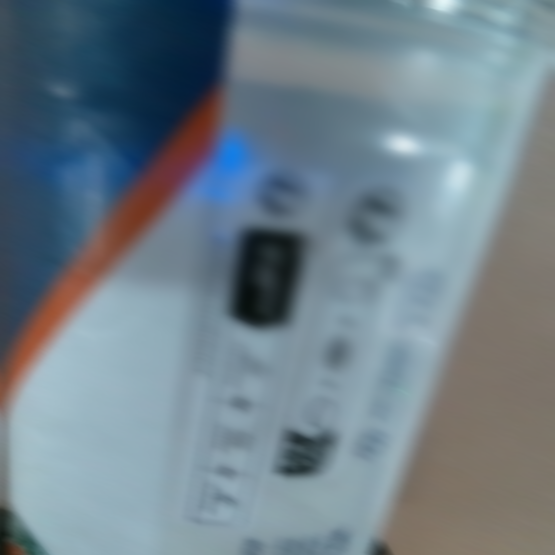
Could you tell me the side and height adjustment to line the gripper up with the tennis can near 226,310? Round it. 1cm to the right; 7cm up.
